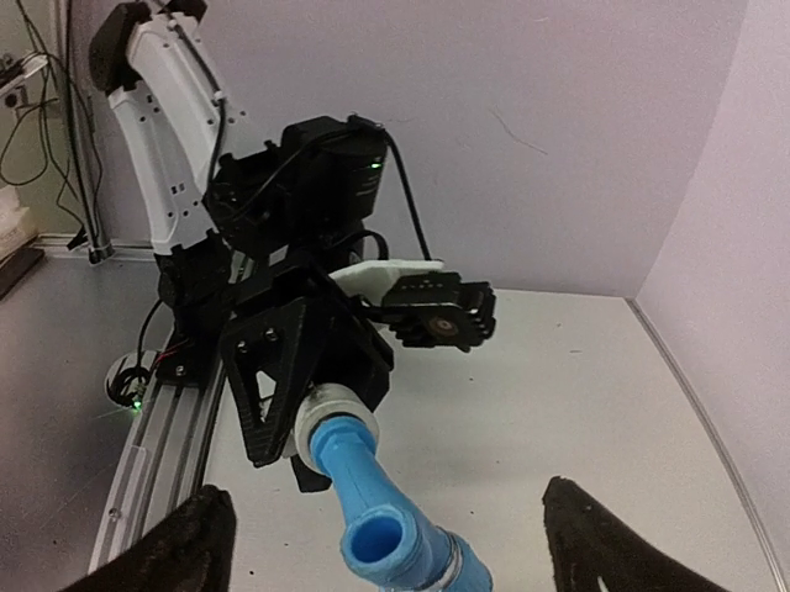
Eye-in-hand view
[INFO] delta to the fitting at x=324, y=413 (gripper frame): 2.8 cm to the left; 3.5 cm down; 7.3 cm forward
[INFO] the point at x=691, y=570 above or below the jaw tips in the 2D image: below
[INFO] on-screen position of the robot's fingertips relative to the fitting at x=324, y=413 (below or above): below
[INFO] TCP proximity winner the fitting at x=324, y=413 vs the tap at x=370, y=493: the tap
